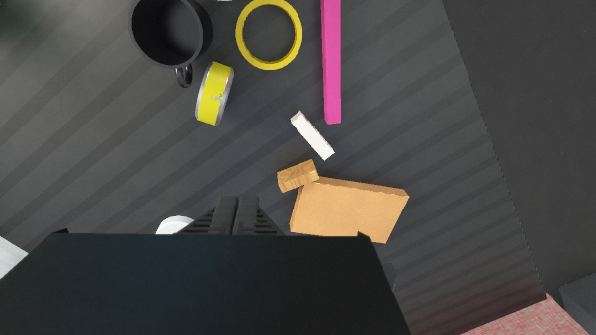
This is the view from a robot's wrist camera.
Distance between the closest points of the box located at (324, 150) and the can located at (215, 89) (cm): 10.7cm
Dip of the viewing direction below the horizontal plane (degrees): 61 deg
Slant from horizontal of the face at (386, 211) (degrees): 0 deg
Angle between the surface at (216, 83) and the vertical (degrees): 54 deg
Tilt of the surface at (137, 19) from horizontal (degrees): 89 deg
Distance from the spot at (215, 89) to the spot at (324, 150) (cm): 20.9cm
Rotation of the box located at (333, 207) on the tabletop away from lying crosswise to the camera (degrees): 14 deg
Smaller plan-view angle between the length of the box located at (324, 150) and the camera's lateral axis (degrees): 52 deg
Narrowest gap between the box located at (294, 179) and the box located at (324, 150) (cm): 1.8cm
